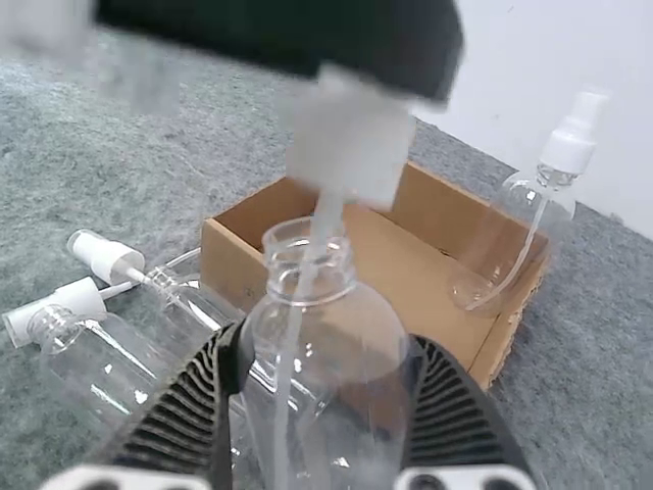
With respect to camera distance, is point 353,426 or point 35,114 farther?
point 35,114

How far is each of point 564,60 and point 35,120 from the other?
44.2 cm

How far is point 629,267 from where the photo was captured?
0.38m

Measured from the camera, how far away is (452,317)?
0.995ft

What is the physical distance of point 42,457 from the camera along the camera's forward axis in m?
0.20

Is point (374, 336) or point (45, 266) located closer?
point (374, 336)

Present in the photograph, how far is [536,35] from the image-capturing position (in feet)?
1.34

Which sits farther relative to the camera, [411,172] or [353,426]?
[411,172]

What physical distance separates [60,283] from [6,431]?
0.09m

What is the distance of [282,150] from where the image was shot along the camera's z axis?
0.40 m

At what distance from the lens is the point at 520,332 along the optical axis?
0.999 ft

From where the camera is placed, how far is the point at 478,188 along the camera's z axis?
42.4 centimetres

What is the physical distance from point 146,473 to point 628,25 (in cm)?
44.8

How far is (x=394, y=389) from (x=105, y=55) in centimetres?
48.2

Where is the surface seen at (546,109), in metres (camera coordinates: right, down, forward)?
(0.195, -0.127, 0.429)

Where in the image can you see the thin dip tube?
(324, 216)

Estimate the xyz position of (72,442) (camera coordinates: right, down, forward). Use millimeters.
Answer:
(-116, 87, 203)

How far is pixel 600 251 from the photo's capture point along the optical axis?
391 millimetres
